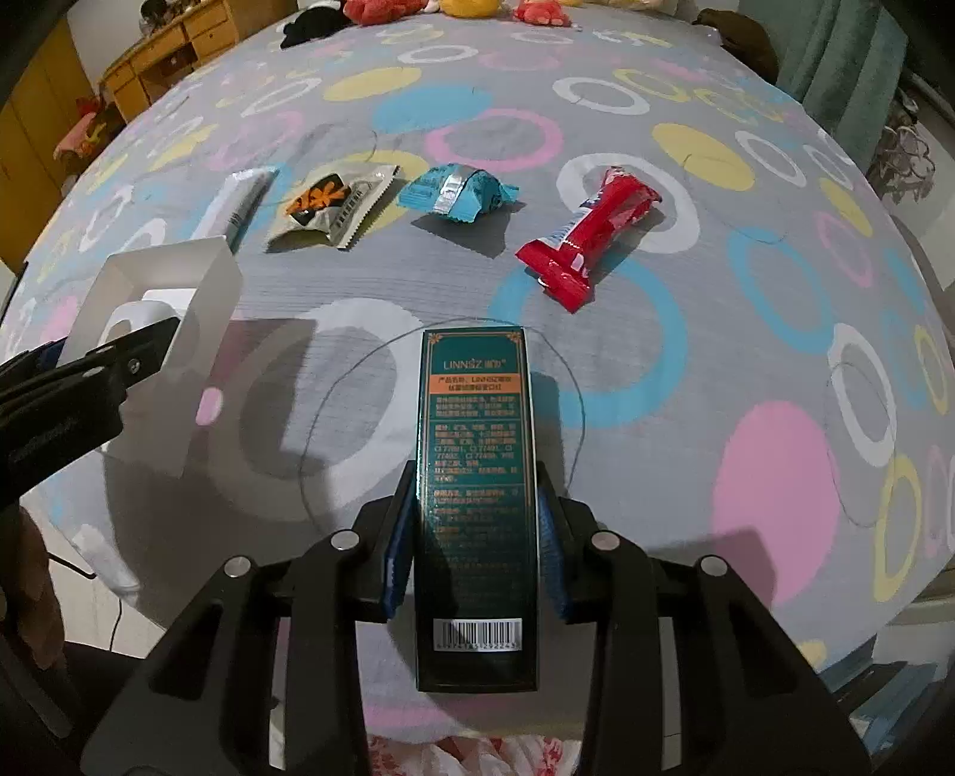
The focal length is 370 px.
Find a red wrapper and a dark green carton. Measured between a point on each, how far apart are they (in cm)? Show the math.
Red wrapper: pixel (565, 257), depth ~ 16.3 cm
Dark green carton: pixel (476, 542), depth ~ 9.4 cm
Offset across the image ~ 11.1 cm
Depth offset = 16.3 - 9.4 = 6.9 cm
Distance = sqrt(offset across the image**2 + depth offset**2) = sqrt(11.1**2 + 6.9**2) = 13.1 cm
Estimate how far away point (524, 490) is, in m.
0.100
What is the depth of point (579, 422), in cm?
14.5
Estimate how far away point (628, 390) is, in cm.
15.1
